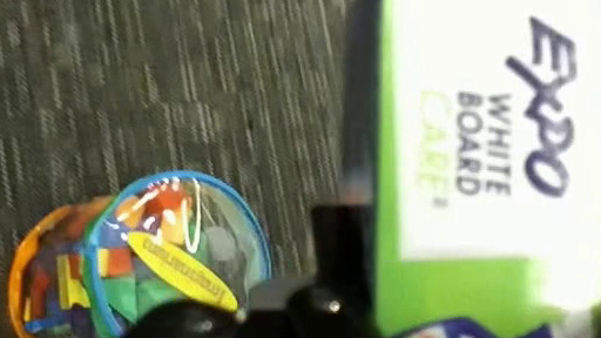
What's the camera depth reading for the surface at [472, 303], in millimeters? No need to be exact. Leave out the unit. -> 129
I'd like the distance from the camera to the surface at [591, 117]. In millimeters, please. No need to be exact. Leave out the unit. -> 129
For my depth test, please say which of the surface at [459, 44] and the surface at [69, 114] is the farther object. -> surface at [69, 114]
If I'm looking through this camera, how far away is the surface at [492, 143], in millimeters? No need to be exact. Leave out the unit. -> 128
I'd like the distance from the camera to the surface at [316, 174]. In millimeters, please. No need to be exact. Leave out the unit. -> 1910
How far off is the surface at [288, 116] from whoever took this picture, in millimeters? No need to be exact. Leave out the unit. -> 1887
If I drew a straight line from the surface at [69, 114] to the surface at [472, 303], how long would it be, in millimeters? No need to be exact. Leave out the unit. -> 1474
